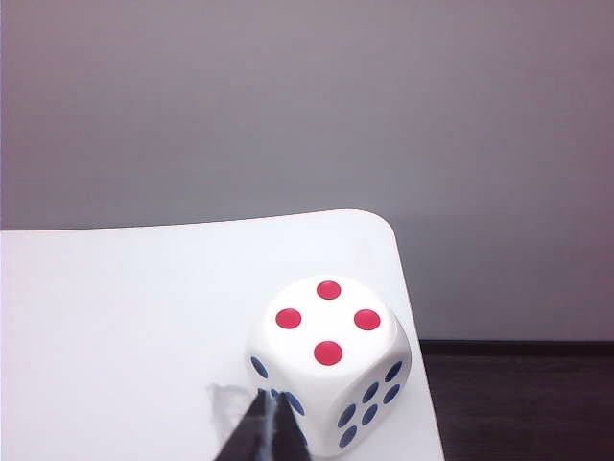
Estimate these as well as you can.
**Is the dice more than 3 cm in width? Yes or no?**
yes

**Which one is closer up, the dice or the dark baseboard strip?**
the dice

**Measure how far the dice at column 327, row 345 and the dark baseboard strip at column 432, row 346 are from each other. Give it in cm.**
93.0 cm

